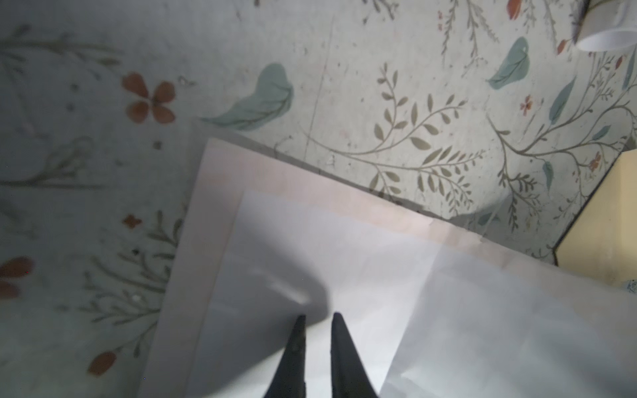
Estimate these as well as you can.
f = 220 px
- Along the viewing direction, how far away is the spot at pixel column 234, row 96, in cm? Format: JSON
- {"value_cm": 6.7}
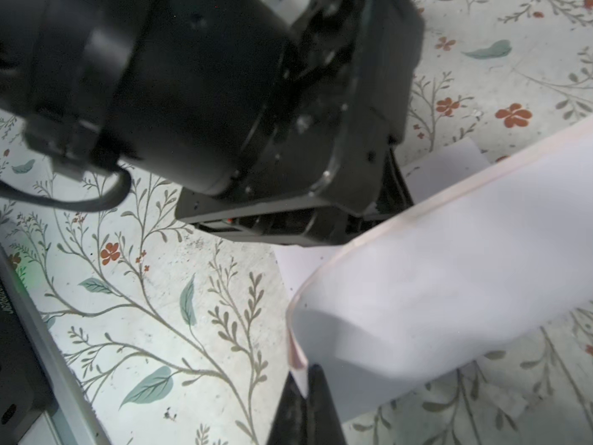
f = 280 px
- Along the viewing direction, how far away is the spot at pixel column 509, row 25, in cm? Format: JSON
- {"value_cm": 18.0}
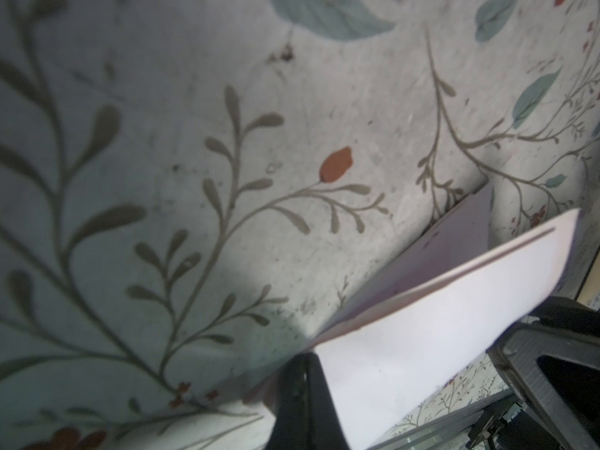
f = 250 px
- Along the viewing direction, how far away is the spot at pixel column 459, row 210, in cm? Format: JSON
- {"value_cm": 10.7}
